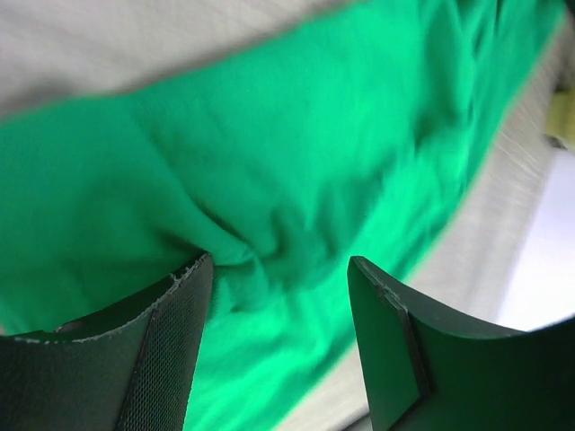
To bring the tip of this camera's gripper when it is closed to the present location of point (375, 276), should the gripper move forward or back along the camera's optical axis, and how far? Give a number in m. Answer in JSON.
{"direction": "back", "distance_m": 0.034}

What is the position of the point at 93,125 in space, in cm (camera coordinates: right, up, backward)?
(-5.6, 2.6, -10.0)

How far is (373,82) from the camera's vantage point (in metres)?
0.188

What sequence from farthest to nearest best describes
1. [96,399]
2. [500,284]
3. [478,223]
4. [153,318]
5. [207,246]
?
1. [500,284]
2. [478,223]
3. [207,246]
4. [153,318]
5. [96,399]

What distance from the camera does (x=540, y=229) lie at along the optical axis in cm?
67.1

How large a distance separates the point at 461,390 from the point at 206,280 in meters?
0.103

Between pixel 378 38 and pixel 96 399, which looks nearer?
pixel 96 399

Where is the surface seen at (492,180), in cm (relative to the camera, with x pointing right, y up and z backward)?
(23.8, 4.3, -40.7)

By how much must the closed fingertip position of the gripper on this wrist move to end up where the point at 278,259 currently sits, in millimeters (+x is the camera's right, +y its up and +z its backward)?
(-2, -3, -24)

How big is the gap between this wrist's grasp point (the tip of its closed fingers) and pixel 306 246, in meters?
0.037

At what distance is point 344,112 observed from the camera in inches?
7.10

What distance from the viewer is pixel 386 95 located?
197 millimetres

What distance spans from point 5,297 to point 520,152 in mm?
536

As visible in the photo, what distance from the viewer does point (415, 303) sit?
9.1 cm

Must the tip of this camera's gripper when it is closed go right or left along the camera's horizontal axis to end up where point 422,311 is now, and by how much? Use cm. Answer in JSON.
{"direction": "right", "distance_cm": 3.6}

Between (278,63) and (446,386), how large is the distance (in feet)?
0.413

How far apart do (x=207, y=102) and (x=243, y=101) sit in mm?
16

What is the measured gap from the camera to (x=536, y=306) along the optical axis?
0.688 metres

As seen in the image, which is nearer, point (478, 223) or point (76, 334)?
point (76, 334)

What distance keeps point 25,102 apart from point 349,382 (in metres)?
0.285

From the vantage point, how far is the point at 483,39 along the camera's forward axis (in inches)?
10.68

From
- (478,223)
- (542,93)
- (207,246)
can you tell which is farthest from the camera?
(542,93)

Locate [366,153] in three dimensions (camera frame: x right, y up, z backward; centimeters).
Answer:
(4.4, 3.6, -20.0)

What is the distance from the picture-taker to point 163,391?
0.300 feet

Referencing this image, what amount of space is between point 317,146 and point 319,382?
15.9cm

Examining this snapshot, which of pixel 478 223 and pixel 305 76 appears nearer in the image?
pixel 305 76

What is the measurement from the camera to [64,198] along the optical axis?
0.101 metres
